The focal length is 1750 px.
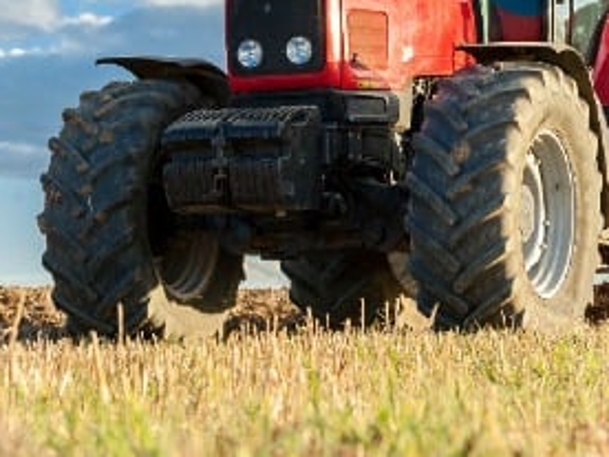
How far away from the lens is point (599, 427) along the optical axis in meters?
3.97

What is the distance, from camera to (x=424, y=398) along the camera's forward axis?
491 centimetres

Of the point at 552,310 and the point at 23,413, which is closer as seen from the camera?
the point at 23,413

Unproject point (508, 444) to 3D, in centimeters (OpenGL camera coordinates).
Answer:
(43, -45, -369)

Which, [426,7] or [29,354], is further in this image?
[426,7]

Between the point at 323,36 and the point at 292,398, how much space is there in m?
4.28

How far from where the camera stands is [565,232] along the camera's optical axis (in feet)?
30.2

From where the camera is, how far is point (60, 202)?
892 centimetres

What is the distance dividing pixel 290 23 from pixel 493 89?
3.94 ft

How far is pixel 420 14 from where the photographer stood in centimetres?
926

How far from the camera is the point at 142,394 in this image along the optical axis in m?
5.03

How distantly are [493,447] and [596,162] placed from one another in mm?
5971

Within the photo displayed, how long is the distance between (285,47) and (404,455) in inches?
221

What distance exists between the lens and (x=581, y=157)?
29.6ft

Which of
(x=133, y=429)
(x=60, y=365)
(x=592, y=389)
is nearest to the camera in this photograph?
(x=133, y=429)

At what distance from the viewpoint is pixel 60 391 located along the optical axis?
501cm

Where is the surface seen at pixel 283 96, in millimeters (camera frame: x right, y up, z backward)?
(-108, 684, -9015)

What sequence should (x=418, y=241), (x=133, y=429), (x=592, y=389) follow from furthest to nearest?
(x=418, y=241) → (x=592, y=389) → (x=133, y=429)

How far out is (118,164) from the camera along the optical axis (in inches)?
347

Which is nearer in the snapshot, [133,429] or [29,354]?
[133,429]

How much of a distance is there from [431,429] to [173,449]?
2.79 feet

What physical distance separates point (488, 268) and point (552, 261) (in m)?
1.10

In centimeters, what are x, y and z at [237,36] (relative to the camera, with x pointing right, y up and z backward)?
(-35, 101, -915)
